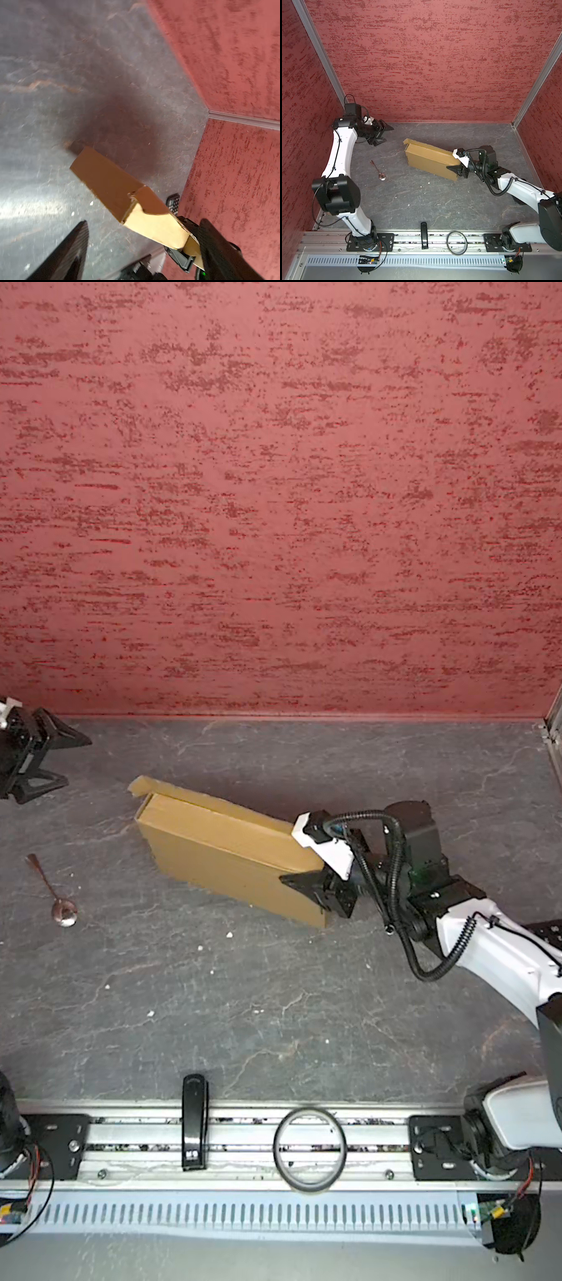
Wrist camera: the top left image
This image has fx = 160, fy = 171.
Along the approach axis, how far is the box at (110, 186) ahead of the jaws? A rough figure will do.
110 mm more.
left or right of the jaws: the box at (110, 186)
I'd say left.
